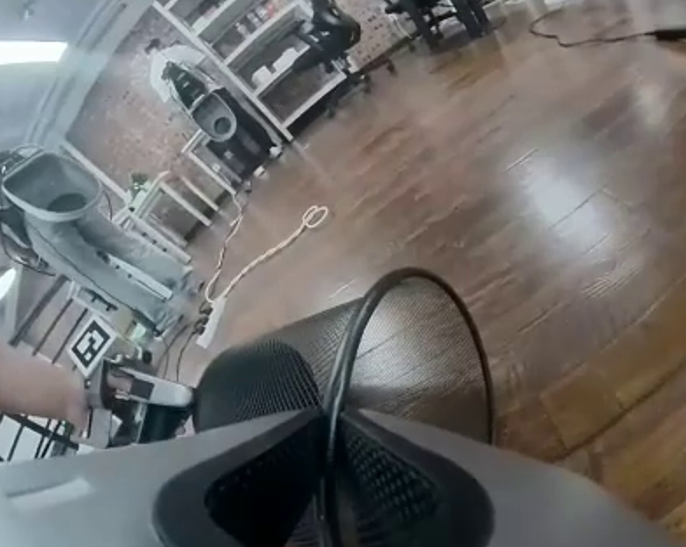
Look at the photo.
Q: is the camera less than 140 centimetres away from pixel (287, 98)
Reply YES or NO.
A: NO
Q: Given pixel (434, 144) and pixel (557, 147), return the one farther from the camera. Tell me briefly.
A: Pixel (434, 144).
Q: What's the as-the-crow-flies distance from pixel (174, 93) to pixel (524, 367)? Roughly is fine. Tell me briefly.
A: Around 259 centimetres.
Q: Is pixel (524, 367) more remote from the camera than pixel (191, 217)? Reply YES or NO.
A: NO
